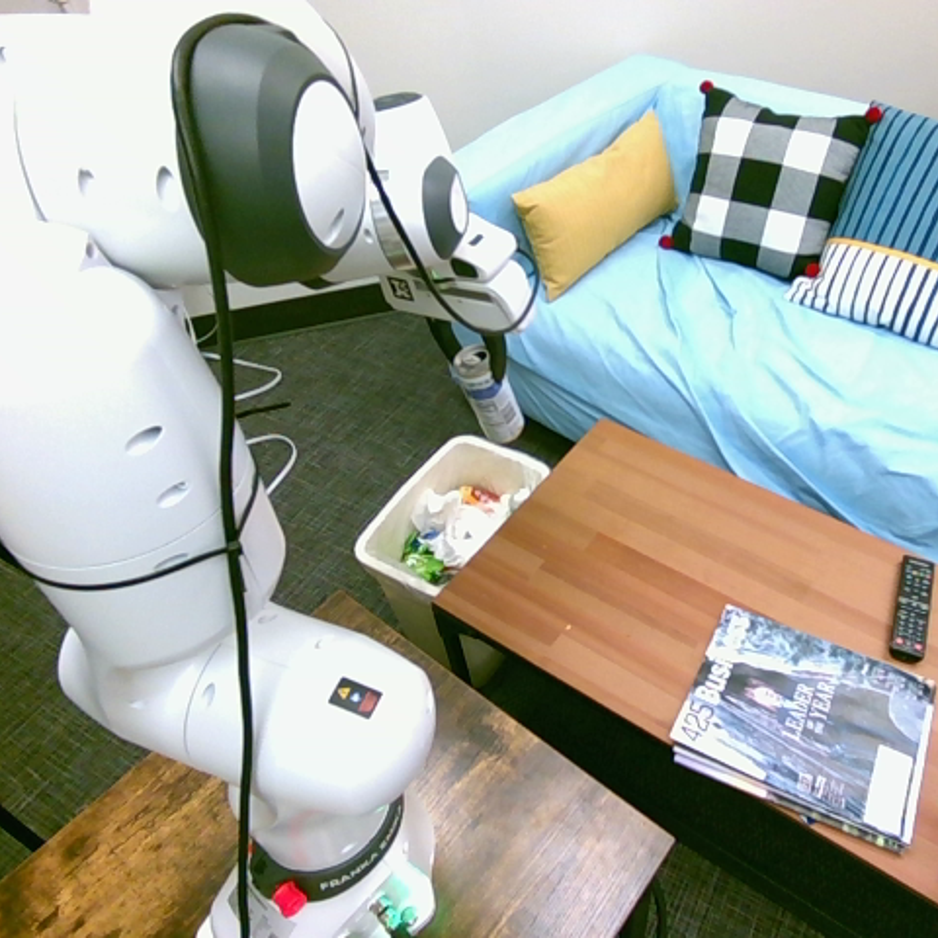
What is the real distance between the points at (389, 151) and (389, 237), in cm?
8.2
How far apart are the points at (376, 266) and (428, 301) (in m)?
0.190
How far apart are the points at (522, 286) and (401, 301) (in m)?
0.178
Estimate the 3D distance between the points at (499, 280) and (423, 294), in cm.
12.6
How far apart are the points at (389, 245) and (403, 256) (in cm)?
1.6
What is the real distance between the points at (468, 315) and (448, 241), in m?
0.182
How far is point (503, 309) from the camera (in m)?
0.852
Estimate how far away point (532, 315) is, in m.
0.869
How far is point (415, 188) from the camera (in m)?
0.686
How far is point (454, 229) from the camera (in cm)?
71.2
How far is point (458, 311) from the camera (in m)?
0.894
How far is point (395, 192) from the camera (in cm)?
68.7
